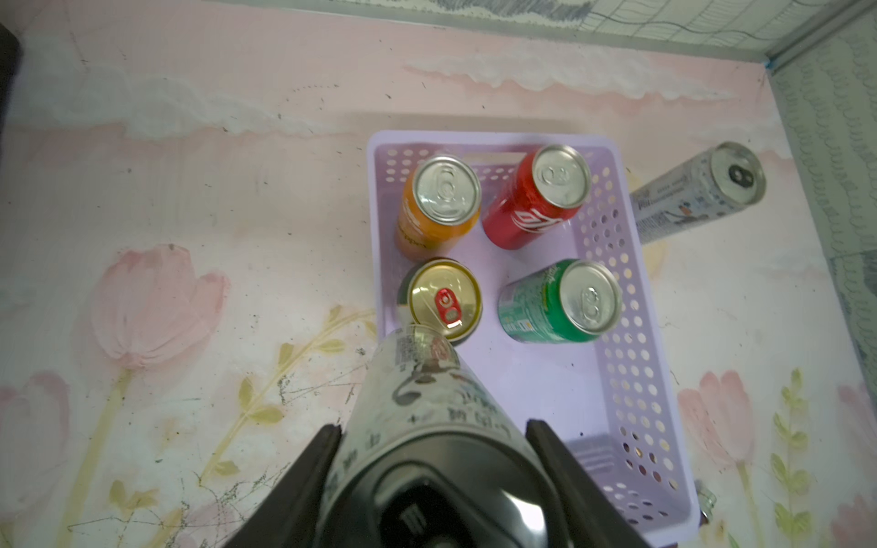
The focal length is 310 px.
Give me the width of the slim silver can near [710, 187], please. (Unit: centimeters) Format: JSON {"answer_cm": 5.3}
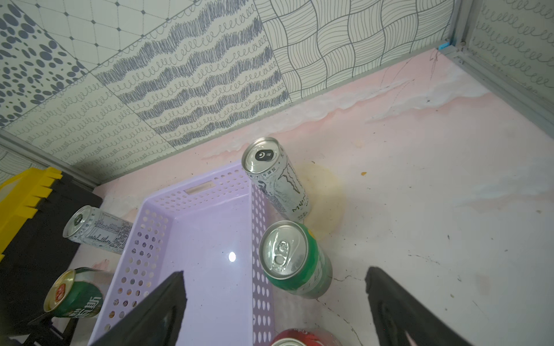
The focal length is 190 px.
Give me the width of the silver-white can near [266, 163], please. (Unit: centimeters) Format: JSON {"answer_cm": 4.8}
